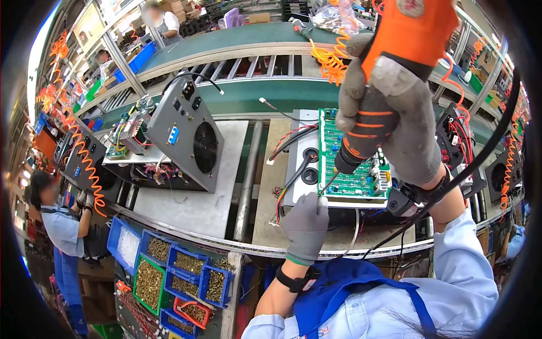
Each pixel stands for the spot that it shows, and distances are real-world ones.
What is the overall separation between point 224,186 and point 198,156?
7.95 inches

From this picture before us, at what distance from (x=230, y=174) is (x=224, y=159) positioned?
82 millimetres

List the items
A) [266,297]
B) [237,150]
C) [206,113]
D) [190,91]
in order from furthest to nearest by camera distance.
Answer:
1. [237,150]
2. [206,113]
3. [190,91]
4. [266,297]

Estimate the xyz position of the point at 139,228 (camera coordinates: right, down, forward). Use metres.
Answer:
(-0.641, 0.319, 0.621)

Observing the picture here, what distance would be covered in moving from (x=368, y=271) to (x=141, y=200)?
1.040m

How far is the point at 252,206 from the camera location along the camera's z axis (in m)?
0.723

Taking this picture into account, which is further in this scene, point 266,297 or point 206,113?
point 206,113

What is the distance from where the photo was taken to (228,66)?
169.8 centimetres

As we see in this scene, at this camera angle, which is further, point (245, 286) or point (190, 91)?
point (245, 286)

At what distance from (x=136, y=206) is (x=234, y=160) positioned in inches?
24.60

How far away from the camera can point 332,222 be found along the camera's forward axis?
0.587 meters

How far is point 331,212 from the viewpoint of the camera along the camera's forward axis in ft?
1.976

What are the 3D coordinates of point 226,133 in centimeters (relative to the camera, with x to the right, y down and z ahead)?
(-22.4, -15.0, 84.8)

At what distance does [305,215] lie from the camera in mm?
293

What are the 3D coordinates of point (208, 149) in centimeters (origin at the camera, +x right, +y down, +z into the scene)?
(-24.9, -5.6, 65.8)

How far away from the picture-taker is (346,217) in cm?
59.5

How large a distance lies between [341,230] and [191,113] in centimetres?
66.8

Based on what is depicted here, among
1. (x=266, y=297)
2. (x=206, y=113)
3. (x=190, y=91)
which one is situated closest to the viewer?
(x=266, y=297)

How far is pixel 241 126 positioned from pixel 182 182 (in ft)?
1.337

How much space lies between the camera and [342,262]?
422mm

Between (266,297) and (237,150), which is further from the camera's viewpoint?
(237,150)

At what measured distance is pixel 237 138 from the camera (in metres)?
0.837

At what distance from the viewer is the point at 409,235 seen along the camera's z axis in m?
0.498
